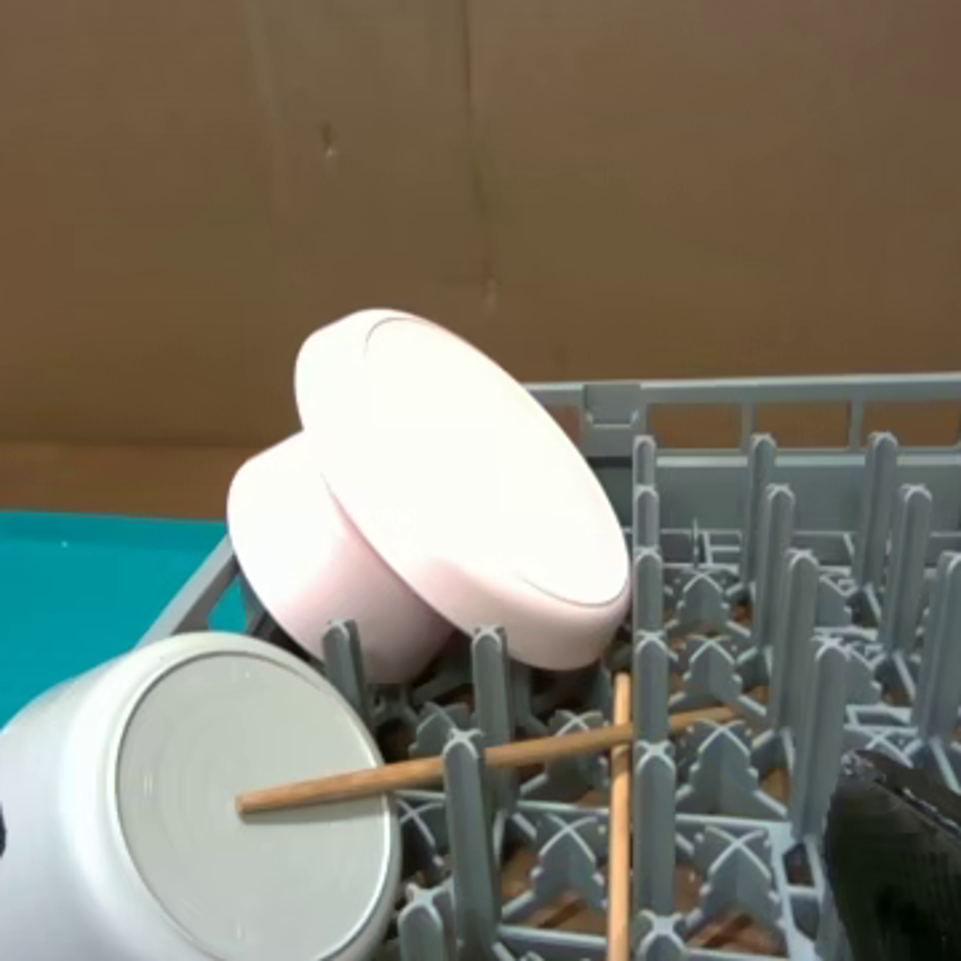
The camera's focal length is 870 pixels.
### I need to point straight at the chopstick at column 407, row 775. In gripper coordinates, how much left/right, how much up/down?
left by 0.001 m, then down by 0.113 m

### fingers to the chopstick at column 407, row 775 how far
0.166 m

